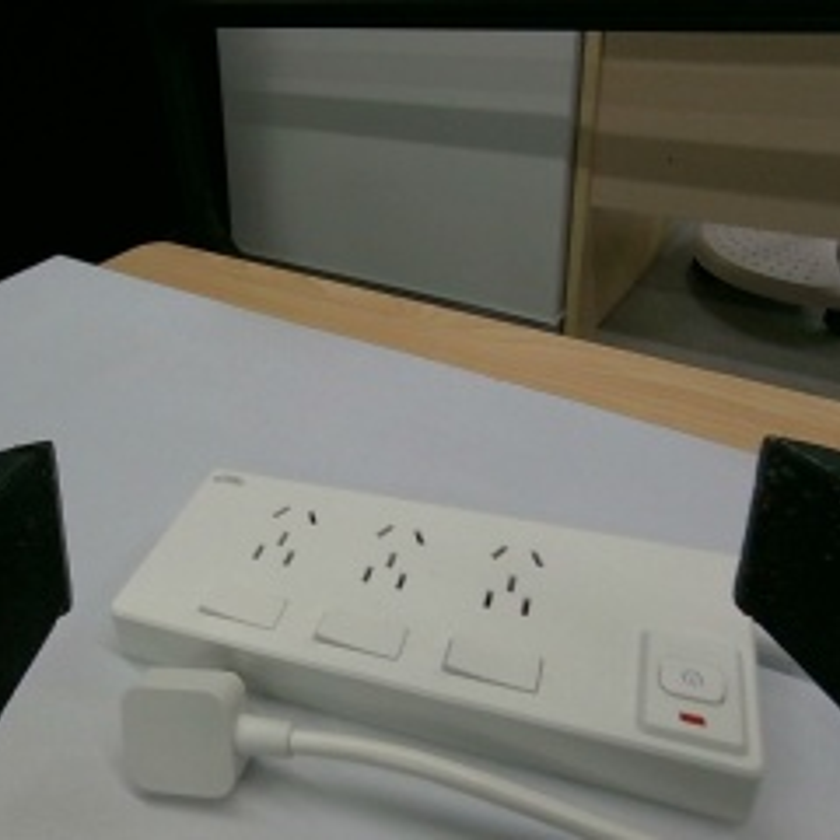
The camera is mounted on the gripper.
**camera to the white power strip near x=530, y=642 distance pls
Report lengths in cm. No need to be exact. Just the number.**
25

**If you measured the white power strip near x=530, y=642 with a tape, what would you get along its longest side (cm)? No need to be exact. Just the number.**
21

